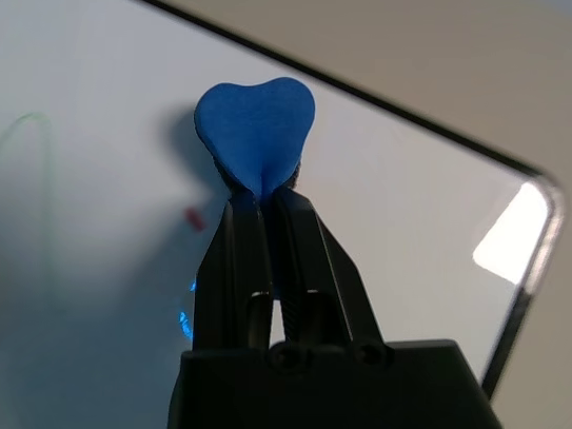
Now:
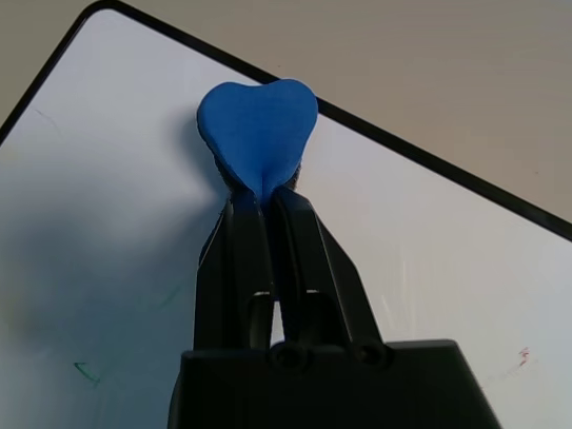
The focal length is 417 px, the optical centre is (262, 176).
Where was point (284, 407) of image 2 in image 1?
on the gripper
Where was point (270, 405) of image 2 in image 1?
on the gripper
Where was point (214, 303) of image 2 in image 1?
on the gripper
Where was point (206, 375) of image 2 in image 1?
on the gripper
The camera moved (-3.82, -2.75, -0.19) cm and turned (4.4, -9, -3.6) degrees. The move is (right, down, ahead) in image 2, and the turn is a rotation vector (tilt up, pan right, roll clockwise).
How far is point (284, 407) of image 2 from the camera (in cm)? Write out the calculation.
In image 1: it moves with the camera, so can't triangulate
Depth ≈ 6.0 cm
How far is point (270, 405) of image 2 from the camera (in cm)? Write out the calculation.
In image 1: it moves with the camera, so can't triangulate
Depth ≈ 6.0 cm
